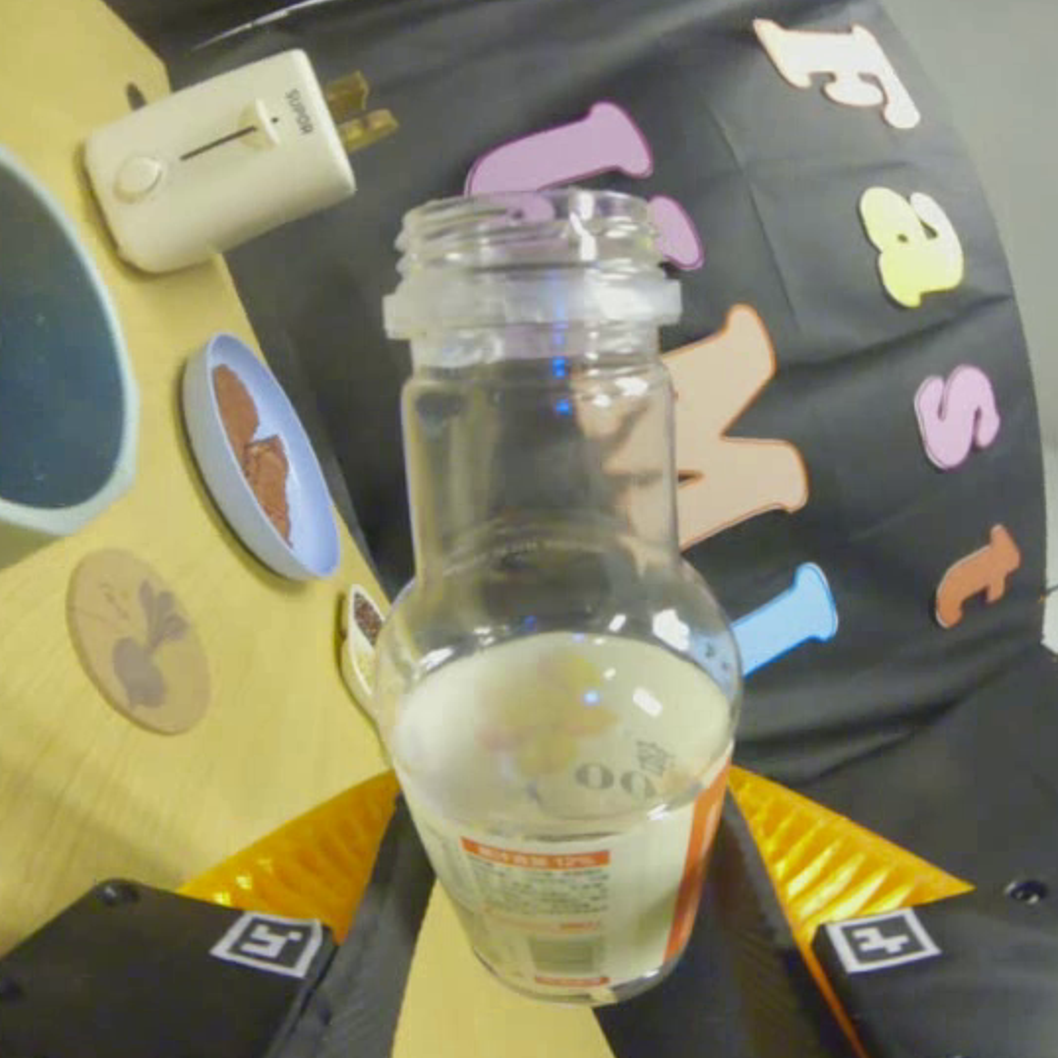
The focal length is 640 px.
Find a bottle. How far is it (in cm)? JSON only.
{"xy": [555, 649], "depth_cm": 8.6}
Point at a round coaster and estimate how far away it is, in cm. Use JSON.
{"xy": [136, 634], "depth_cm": 18.8}
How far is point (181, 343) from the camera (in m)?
0.355
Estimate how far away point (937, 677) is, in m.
1.136
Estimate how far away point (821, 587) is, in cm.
104.5
